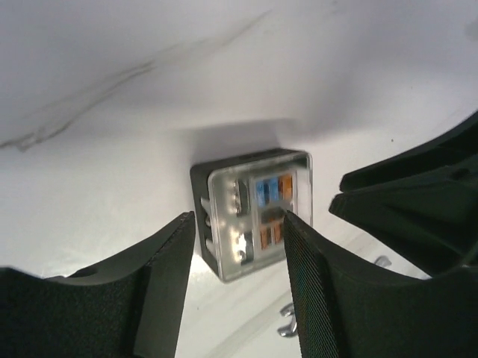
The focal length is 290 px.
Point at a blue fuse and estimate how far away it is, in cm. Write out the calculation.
Position in the image: (272, 182)
Edges: (273, 178), (274, 201)
Span in the image = √((274 - 273)² + (201 - 178)²) = 23 px
Physical span ≈ 1.7 cm
Distance = focal length × physical span / span in the image = 290 × 1.7 / 23 = 21.4 cm
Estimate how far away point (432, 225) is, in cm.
17.4
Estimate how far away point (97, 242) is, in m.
0.196
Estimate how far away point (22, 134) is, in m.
0.166
